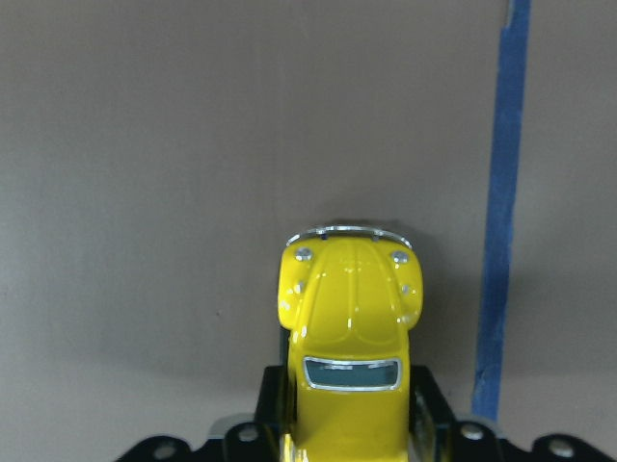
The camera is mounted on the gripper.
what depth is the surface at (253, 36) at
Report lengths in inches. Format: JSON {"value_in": 6}
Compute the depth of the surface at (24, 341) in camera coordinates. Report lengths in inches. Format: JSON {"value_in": 6}
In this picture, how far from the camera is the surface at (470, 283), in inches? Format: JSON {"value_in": 6}
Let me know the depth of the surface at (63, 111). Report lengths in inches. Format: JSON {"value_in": 6}
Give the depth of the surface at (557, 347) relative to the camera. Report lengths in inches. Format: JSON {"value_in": 7}
